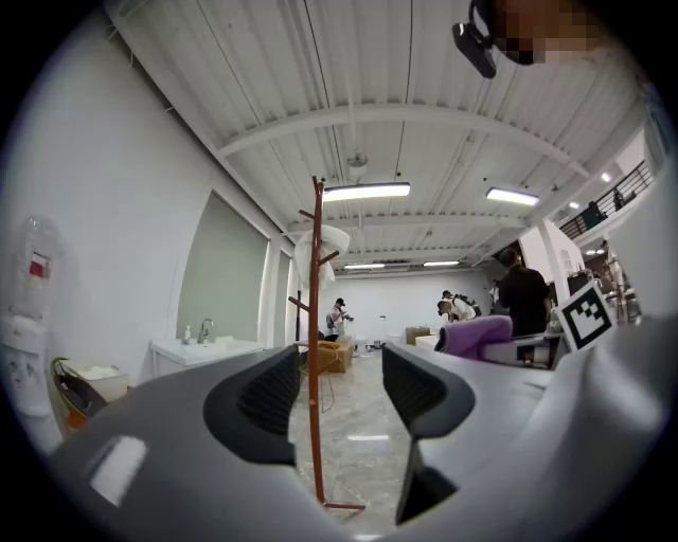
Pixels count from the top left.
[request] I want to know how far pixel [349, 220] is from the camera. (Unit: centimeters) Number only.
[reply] 282
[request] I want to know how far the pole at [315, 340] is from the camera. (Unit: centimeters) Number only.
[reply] 50
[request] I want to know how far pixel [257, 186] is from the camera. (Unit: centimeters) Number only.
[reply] 193
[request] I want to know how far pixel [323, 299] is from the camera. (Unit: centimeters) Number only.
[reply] 484
